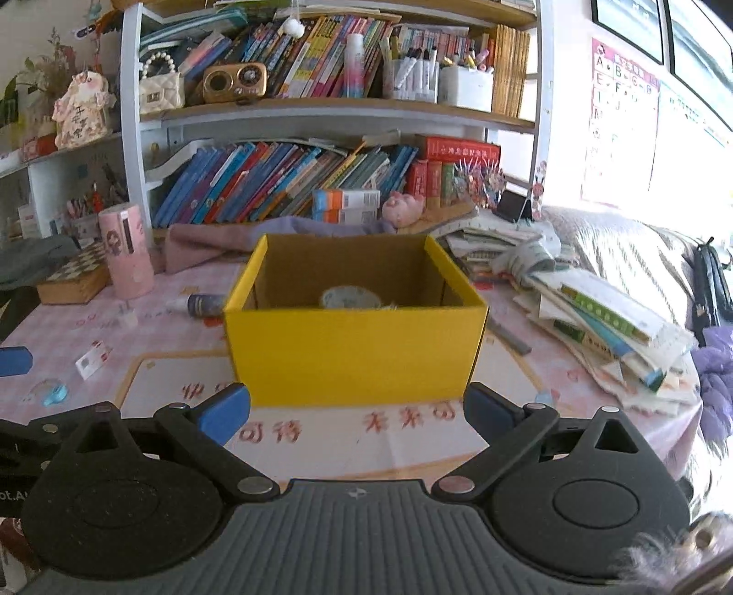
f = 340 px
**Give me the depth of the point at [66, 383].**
329 mm

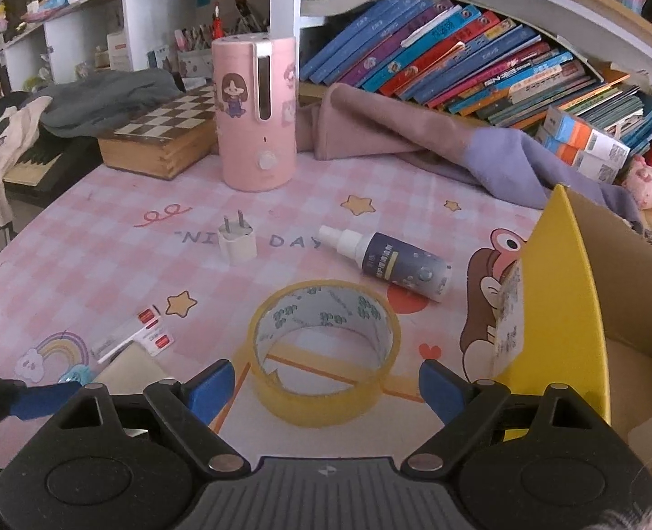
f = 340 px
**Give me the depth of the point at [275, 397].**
170 mm

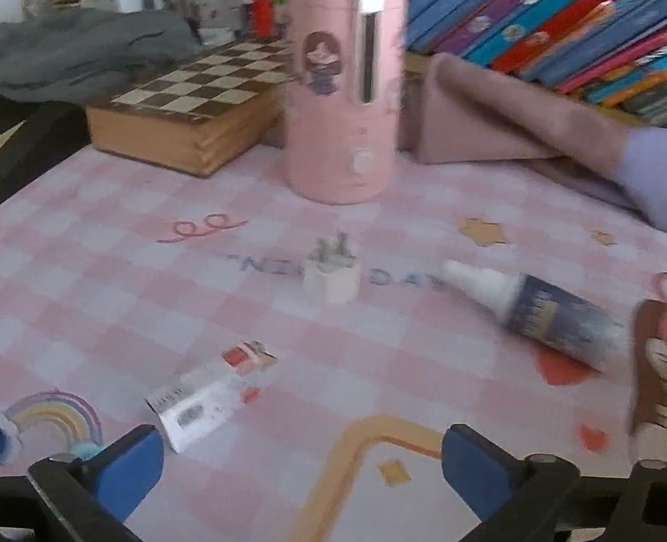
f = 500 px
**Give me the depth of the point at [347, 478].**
216 mm

